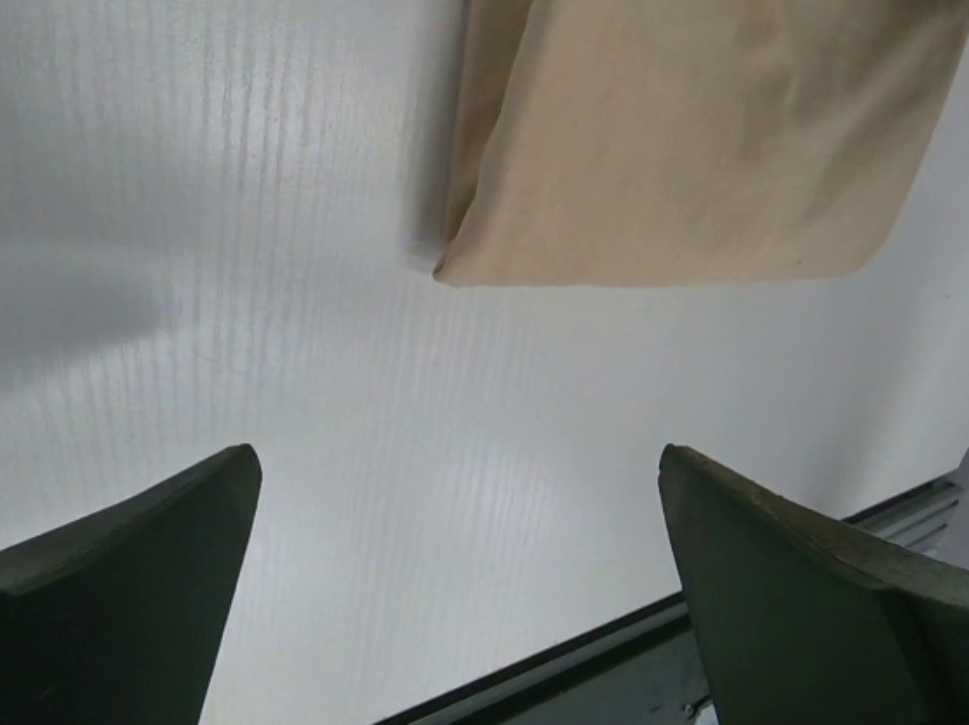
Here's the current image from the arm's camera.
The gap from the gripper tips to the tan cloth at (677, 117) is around 131 mm.
